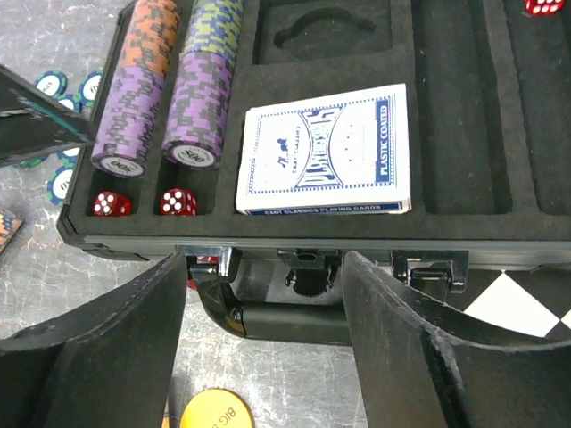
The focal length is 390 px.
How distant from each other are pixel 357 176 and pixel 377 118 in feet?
0.11

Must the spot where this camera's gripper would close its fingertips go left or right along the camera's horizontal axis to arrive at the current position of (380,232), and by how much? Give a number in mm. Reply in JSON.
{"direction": "right", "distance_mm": 56}

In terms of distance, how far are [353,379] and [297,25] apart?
24.5cm

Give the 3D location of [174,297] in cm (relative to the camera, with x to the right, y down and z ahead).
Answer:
(-3.5, 2.6, 12.1)

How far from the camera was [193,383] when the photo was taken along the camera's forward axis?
9.85 inches

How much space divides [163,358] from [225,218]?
11.7 centimetres

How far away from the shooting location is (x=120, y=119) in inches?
9.54

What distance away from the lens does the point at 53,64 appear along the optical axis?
381 mm

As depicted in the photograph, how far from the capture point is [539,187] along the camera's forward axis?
0.21 m

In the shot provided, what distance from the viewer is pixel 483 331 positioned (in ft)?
0.25

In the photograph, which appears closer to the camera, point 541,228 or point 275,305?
point 541,228

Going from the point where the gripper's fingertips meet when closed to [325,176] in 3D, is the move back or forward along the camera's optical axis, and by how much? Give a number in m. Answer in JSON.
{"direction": "forward", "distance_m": 0.053}

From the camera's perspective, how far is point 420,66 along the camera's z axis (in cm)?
24.5

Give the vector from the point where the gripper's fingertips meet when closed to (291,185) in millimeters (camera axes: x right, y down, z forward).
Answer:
(11, -32, 57)

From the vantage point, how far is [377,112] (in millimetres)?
204

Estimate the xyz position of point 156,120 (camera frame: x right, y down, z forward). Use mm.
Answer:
(-87, -63, 257)

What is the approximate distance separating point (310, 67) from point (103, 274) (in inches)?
8.44

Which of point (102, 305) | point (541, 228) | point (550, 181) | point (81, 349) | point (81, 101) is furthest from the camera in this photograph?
point (81, 101)

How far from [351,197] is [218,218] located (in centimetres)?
7.7

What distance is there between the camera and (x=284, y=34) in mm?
283

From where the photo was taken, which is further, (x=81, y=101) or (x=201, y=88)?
(x=81, y=101)

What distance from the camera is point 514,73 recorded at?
215mm

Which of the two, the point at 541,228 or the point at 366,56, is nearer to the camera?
the point at 541,228

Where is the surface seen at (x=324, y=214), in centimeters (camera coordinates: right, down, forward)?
(2.0, 0.0, 20.7)

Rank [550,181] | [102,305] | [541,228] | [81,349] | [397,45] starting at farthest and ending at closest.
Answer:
[397,45] → [550,181] → [541,228] → [102,305] → [81,349]

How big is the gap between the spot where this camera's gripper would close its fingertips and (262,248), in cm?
6.2

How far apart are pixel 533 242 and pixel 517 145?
51mm
